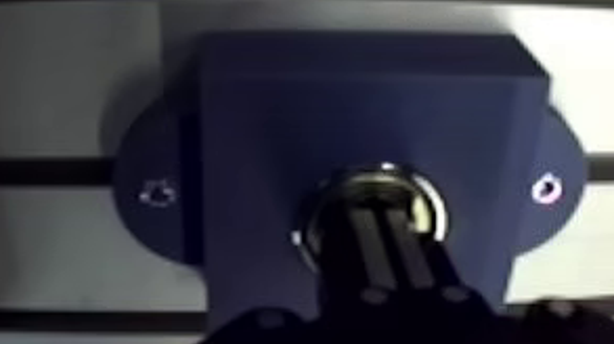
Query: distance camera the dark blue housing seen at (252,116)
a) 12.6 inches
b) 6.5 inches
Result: b) 6.5 inches
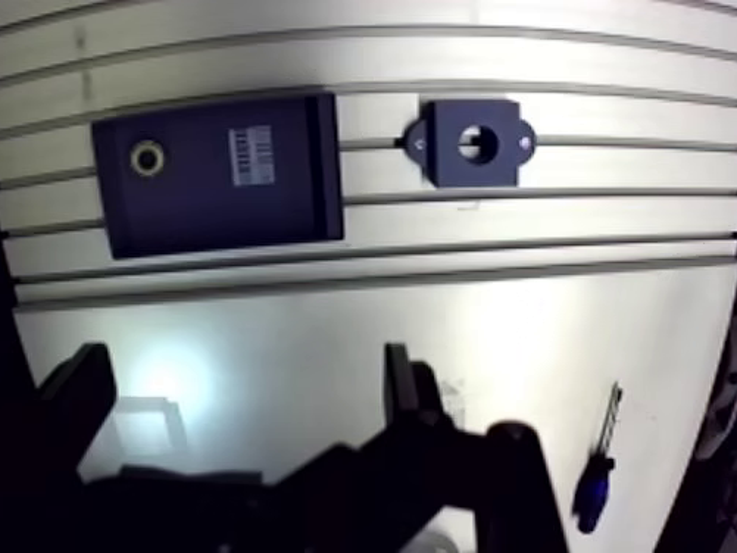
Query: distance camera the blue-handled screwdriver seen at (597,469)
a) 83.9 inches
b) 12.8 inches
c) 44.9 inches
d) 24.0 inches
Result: d) 24.0 inches
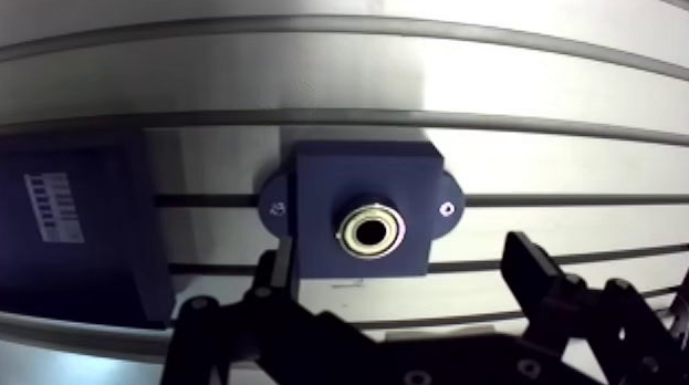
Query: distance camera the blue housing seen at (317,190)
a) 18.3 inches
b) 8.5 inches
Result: b) 8.5 inches
